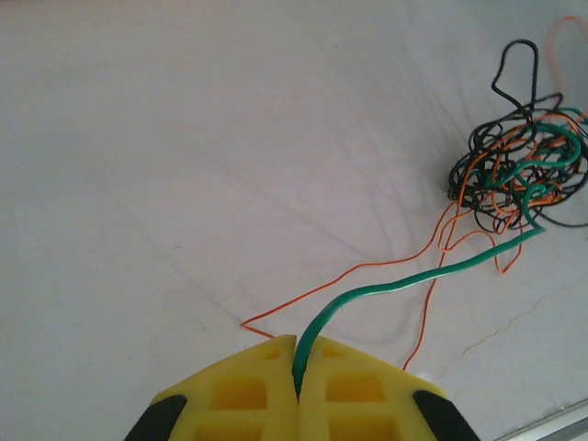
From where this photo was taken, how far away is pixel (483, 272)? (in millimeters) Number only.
289

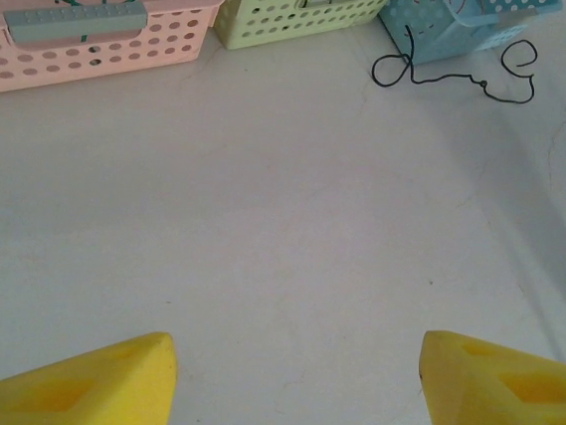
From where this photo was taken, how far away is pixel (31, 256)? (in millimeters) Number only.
264

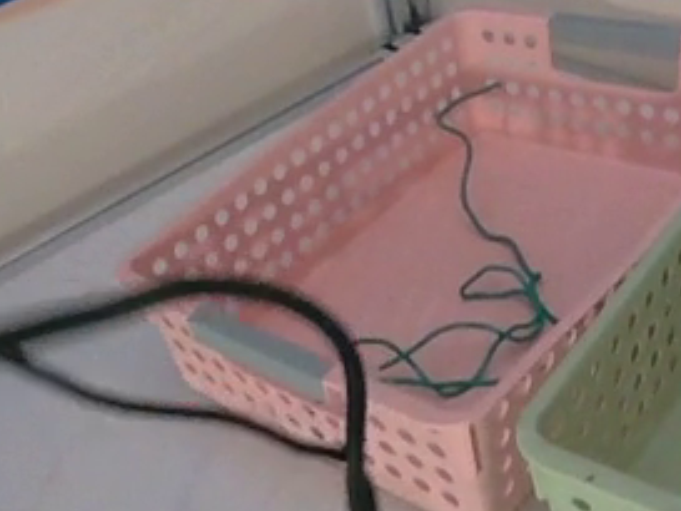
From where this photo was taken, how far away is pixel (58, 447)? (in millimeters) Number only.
497

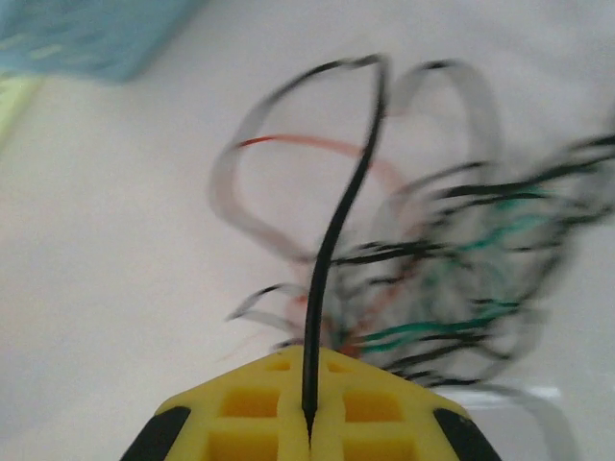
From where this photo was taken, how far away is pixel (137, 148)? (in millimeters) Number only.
234

